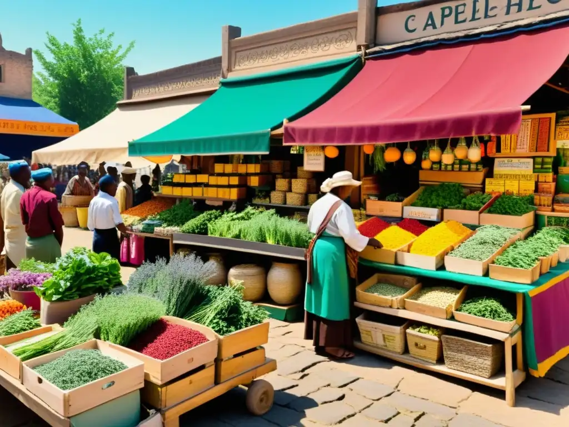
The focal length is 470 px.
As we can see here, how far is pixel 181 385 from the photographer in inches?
128

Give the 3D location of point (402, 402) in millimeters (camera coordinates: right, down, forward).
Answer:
(1031, 1653, 4148)

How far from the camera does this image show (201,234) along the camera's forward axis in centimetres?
743

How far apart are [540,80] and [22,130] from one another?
19.1 meters

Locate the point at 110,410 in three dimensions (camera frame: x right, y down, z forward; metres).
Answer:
(-1.06, 1.20, 2.91)

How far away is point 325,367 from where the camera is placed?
4.89 meters

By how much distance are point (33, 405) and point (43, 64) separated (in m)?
30.4

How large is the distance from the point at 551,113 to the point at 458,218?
159 cm

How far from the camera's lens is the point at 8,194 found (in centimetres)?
647

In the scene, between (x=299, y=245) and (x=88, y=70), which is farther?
(x=88, y=70)

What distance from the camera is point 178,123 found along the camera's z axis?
29.0 ft

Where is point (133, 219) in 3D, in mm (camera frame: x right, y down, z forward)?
(-2934, 113, 9234)

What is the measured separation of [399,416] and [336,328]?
1.35 meters

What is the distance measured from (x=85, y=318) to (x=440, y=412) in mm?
2964

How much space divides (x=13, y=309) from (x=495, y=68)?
561 cm

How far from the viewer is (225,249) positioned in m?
7.11

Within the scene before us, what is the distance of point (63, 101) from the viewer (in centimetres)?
2814

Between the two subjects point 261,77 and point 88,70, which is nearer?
point 261,77

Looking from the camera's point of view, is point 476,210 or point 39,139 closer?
point 476,210

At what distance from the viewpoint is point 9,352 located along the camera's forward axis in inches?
127

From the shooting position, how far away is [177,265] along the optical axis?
409 cm

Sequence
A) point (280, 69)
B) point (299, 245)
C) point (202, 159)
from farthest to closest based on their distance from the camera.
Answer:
1. point (202, 159)
2. point (280, 69)
3. point (299, 245)

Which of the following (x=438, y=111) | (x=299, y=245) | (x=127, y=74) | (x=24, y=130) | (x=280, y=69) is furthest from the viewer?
(x=24, y=130)
